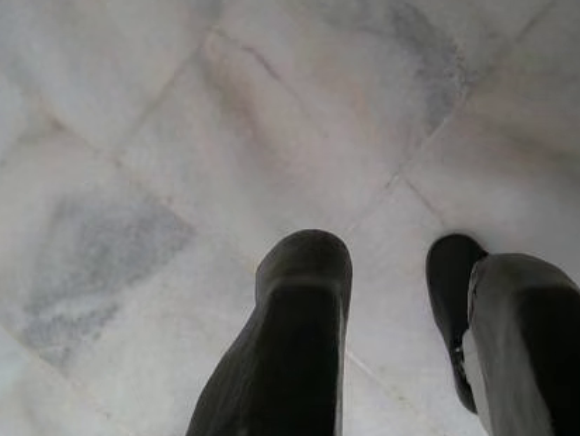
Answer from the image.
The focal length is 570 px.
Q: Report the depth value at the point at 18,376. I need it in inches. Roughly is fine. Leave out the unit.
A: 30
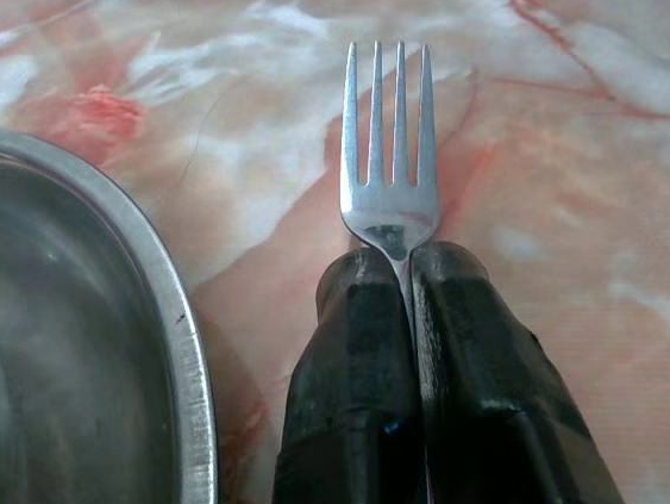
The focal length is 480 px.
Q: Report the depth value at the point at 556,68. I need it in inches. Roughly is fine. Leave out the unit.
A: 6
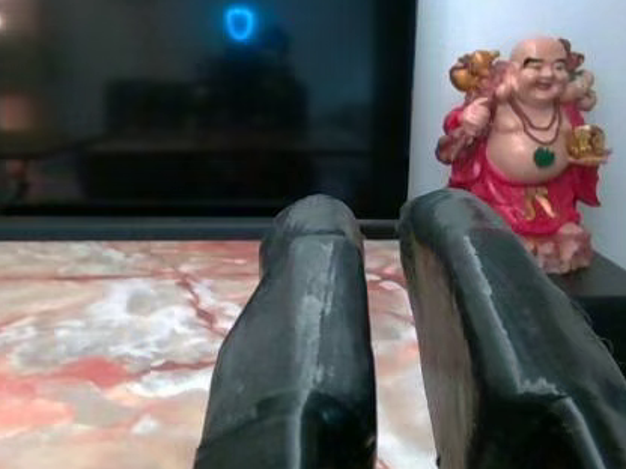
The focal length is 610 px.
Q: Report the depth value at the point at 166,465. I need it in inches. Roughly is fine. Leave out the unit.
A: 15
